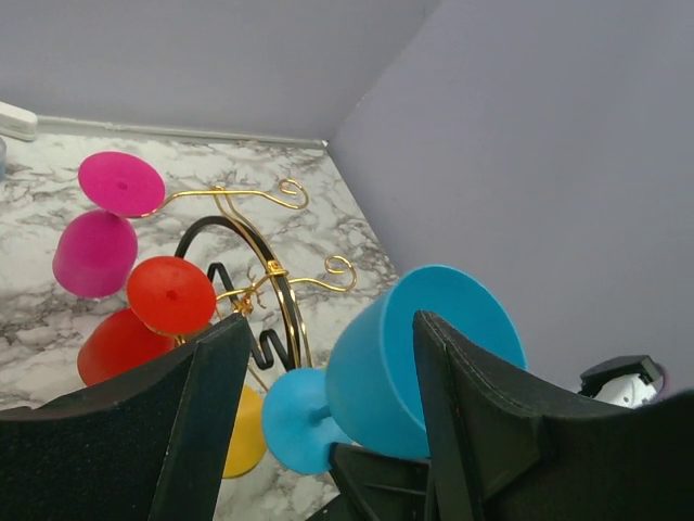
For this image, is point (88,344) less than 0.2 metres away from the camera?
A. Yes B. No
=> B. No
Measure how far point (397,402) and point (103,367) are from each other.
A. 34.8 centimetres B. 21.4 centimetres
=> A. 34.8 centimetres
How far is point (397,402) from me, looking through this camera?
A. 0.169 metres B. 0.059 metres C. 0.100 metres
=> A. 0.169 metres
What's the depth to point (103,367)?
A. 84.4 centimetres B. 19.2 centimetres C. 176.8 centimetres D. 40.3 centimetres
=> D. 40.3 centimetres
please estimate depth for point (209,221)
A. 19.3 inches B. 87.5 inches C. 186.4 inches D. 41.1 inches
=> A. 19.3 inches
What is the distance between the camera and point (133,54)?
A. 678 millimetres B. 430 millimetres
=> A. 678 millimetres
